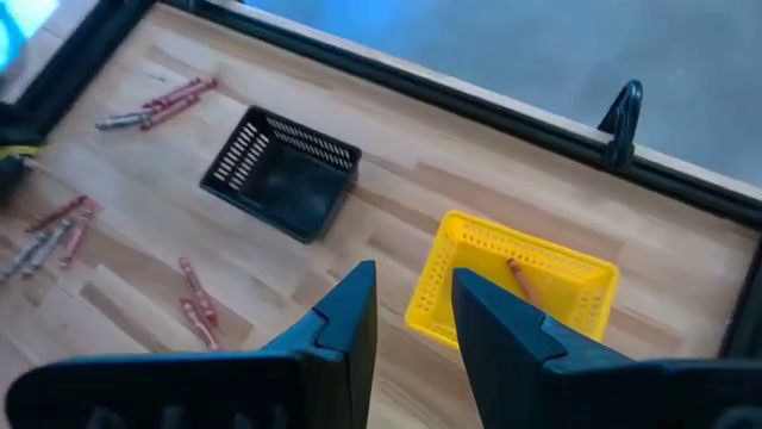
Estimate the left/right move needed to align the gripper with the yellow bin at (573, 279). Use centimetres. right 16 cm
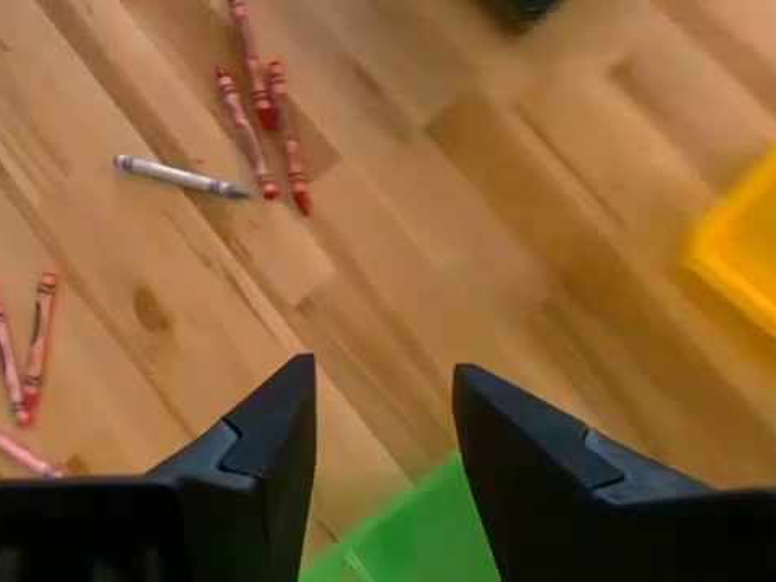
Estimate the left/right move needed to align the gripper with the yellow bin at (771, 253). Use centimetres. right 20 cm
